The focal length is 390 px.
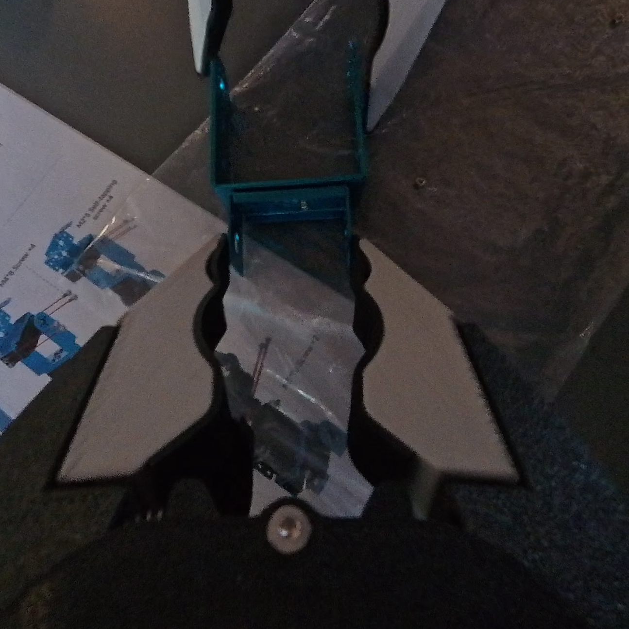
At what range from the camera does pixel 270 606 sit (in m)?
0.048

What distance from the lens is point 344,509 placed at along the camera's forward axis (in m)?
0.143

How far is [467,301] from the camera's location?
152 mm

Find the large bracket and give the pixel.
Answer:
[220, 132]

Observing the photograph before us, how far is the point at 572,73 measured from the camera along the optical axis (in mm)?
162

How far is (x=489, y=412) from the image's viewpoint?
0.075 m

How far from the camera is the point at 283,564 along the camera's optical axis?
0.052 m

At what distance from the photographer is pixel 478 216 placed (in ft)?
0.511

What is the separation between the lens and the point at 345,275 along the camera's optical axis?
15.4 centimetres

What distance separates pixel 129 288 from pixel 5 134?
101 millimetres

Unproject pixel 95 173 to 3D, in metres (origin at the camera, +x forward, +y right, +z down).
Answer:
(0.164, -0.098, -0.064)

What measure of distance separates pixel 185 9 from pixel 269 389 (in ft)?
0.603

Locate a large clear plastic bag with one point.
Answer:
[561,112]

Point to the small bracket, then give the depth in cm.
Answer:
[288, 208], 14.5 cm

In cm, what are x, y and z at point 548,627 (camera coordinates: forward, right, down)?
(4.9, 2.6, 3.4)
